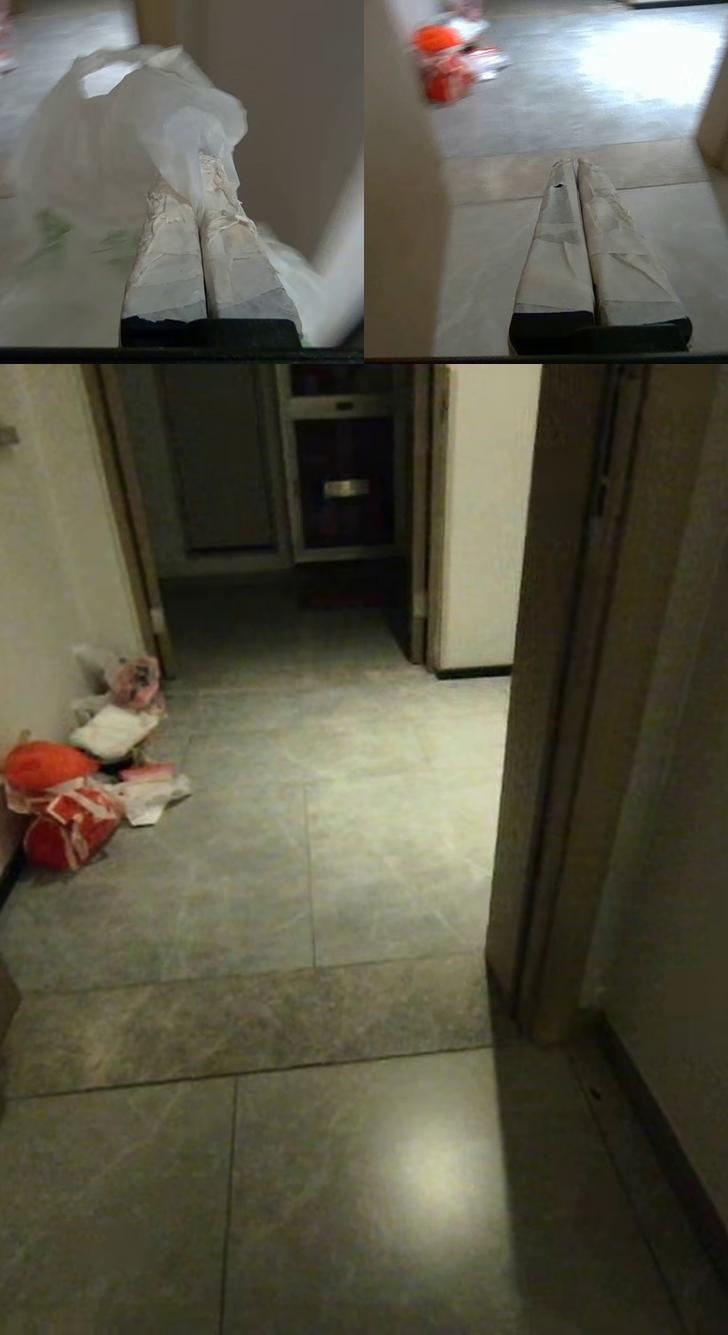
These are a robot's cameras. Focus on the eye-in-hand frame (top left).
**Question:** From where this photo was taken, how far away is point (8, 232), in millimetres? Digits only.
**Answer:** 995

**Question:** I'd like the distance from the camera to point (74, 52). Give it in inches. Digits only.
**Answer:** 76.3

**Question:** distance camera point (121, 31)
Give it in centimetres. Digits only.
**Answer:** 213.5

